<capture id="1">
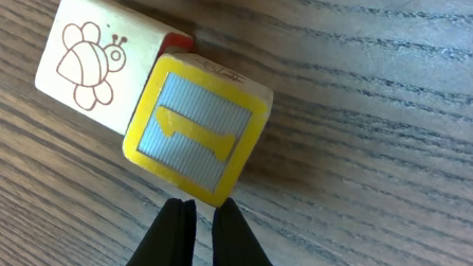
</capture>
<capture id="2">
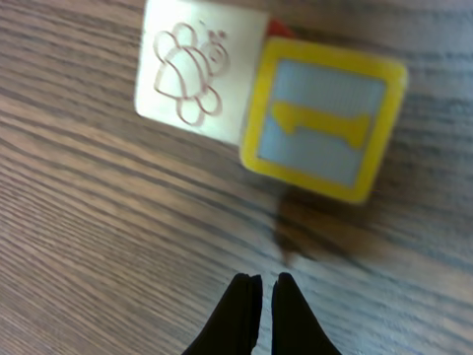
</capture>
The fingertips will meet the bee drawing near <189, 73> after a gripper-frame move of 0.01 m to the left, 0.06 m up and 0.01 m forward.
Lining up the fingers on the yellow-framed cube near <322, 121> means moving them 0.02 m to the right and 0.05 m up.
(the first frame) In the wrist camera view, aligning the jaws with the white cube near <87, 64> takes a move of 0.03 m to the left and 0.04 m up.
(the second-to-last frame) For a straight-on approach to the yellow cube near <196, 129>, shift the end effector 0.00 m to the right and 0.03 m up.
